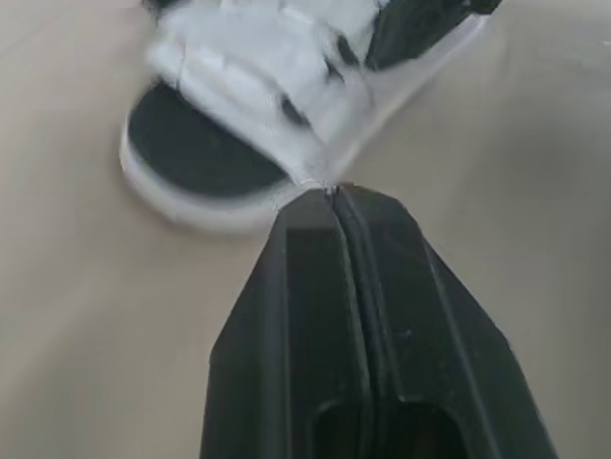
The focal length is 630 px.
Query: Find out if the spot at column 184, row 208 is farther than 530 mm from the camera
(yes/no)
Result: No.
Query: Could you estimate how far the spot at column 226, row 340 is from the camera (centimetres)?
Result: 6.7
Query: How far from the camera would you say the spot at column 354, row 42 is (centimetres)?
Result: 27.1
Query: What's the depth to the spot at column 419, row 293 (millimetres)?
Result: 68
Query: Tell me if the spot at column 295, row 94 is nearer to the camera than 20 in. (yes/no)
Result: Yes.
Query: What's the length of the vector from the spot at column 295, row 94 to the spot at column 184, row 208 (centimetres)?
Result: 6.6
